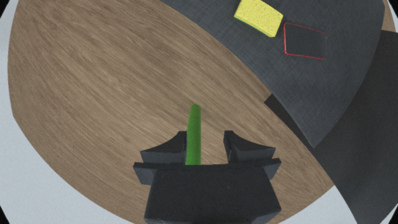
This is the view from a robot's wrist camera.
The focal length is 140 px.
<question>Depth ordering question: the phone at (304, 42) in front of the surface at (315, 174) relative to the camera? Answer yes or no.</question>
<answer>yes</answer>
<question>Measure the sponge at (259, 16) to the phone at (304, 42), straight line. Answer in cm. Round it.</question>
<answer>13</answer>
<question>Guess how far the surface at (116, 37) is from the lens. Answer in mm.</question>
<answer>868</answer>
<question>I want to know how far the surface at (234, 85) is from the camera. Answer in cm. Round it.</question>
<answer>104</answer>
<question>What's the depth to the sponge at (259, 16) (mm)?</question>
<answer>192</answer>
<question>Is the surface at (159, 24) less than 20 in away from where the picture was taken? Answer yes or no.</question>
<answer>no</answer>
